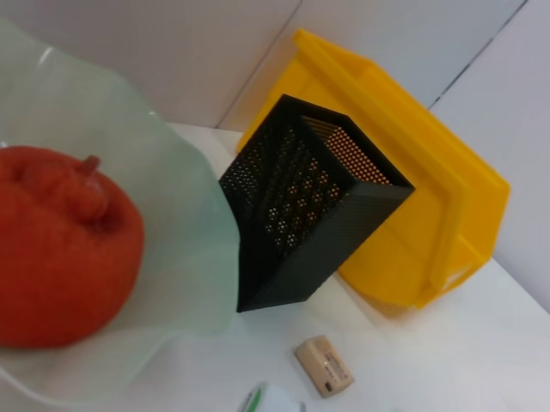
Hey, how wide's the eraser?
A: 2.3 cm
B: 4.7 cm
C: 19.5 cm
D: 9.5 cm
A

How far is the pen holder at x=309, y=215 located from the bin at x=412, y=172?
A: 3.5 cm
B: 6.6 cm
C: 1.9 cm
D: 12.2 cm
D

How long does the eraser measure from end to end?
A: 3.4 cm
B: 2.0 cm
A

